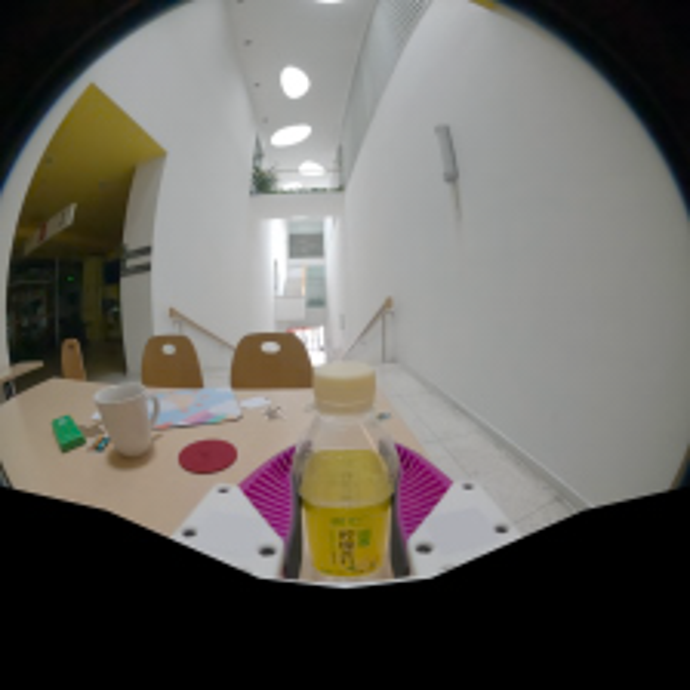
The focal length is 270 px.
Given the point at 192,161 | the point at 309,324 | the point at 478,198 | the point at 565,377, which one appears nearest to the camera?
the point at 565,377

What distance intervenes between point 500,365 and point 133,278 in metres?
4.291

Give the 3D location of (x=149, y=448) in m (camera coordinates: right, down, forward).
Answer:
(-0.301, 0.160, 0.306)

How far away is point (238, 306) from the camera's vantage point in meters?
5.389

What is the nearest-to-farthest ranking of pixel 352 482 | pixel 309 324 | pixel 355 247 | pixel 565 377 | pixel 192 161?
pixel 352 482, pixel 565 377, pixel 192 161, pixel 355 247, pixel 309 324

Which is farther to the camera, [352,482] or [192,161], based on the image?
[192,161]

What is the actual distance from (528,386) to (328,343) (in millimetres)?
5358

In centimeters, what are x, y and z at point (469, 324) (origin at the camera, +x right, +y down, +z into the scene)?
(100.4, -15.4, 201.6)

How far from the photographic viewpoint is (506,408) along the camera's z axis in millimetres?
1592

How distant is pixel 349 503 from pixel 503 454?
74.45 inches

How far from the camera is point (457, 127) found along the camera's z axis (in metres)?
1.551

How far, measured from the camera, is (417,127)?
218.3 centimetres

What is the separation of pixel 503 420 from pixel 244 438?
1.833 metres

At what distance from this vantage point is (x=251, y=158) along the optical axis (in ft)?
16.384

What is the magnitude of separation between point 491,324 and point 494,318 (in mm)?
60

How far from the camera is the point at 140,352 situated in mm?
3015

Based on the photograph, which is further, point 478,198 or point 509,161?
point 478,198

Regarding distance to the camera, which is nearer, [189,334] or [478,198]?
[478,198]

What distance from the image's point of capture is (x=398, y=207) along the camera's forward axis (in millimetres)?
3090

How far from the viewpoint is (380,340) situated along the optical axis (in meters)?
4.263

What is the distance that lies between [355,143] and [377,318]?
13.147ft

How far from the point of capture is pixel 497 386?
1.705 meters

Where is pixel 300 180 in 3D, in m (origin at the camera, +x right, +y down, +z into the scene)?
(-1.110, -4.036, 5.703)
